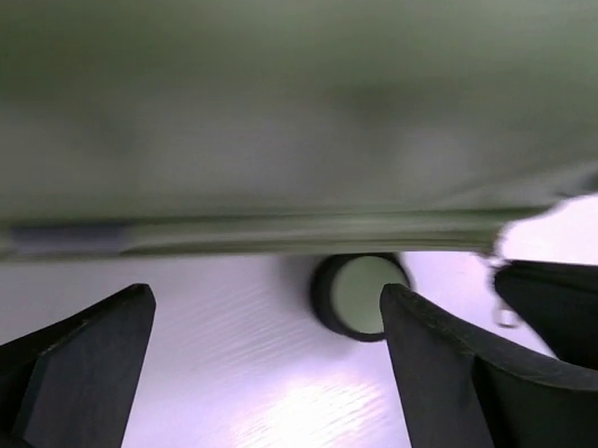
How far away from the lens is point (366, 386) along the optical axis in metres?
0.294

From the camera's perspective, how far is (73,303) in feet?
0.786

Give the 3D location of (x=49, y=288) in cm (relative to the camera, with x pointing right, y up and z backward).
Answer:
(-13.9, -3.6, -23.6)

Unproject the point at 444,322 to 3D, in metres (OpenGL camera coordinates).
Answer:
(0.035, -0.024, -0.105)

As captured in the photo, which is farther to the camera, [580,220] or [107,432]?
[580,220]

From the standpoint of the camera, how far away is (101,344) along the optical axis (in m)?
0.107

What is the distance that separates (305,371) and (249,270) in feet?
0.247

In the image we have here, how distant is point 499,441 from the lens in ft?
0.234

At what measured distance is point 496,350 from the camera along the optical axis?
86 millimetres

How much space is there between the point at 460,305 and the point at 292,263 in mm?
138

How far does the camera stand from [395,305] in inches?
5.35

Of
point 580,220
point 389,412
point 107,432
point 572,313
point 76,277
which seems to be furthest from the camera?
point 580,220

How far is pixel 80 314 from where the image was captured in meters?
0.109

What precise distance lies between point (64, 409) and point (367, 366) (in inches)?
9.35

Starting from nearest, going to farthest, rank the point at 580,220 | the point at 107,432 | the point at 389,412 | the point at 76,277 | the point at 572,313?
the point at 107,432
the point at 572,313
the point at 76,277
the point at 389,412
the point at 580,220

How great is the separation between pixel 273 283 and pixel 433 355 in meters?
0.187

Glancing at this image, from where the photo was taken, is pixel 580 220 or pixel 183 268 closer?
pixel 183 268

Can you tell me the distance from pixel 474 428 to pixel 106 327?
0.088 m

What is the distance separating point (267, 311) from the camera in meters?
0.279

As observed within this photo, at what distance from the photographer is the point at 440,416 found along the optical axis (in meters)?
0.098

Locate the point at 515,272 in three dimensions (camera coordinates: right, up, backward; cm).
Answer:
(9.5, -2.1, -19.4)

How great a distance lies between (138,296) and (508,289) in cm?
15.5

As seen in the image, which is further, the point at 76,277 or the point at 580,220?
the point at 580,220
